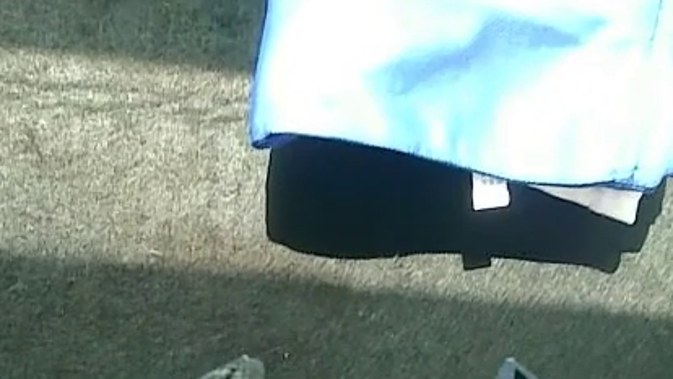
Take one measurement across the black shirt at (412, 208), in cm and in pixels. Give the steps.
Real span ≈ 17.3 cm
Endpoints: (266, 191), (645, 237)
Apparent span = √((645 − 266)² + (237 − 191)²) = 382 px
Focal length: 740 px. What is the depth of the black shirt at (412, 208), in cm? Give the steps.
Distance = focal length × real span / apparent span = 740 × 17.3 / 382 = 33.5 cm
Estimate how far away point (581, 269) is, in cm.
32.7
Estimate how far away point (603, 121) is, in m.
0.277
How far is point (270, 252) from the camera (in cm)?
30.4
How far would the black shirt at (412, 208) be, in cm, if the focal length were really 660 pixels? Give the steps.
Distance = focal length × real span / apparent span = 660 × 17.3 / 382 = 29.9 cm
